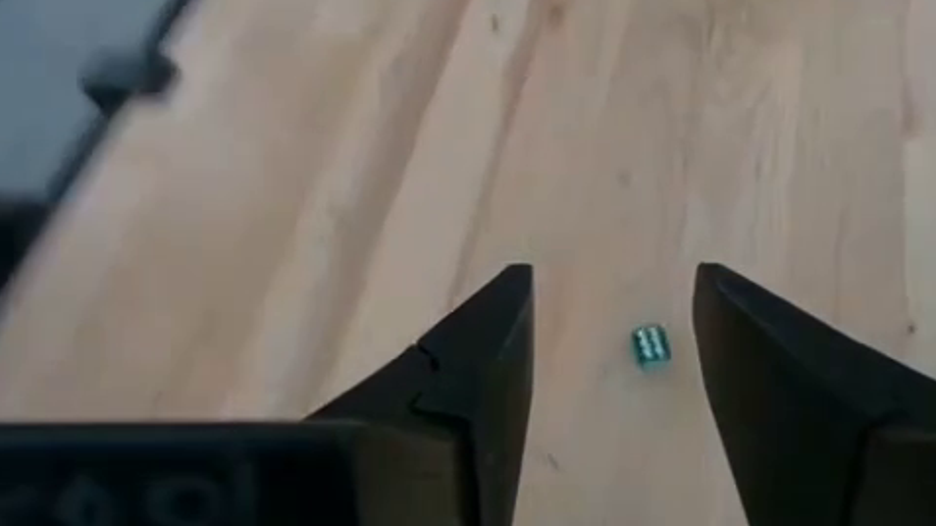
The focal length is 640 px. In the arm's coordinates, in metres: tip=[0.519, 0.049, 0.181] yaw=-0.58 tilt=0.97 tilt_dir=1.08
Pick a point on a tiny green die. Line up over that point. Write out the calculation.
Tiny green die: pixel (648, 346)
Where the gripper would land: (635, 477)
Offset right in the image ≈ 0.008 m
Offset up in the image ≈ 0.047 m
Image right, in the arm's axes = (cos(yaw), sin(yaw)) = (cos(-0.58), sin(-0.58)) = (0.836, -0.548)
Image up, in the arm's axes = (-sin(yaw), cos(yaw)) = (0.548, 0.836)
Move = offset right × image right + offset up × image up = 0.008 × (0.836, -0.548) + 0.047 × (0.548, 0.836) = (0.032, 0.035) m
Target = tip + move = (0.519, 0.049) + (0.032, 0.035) = (0.551, 0.084) m
Length of the move = √(0.032² + 0.035²) = 0.047 m
Lined up already (within 0.02 m)? 0.047 ≥ 0.02, so no
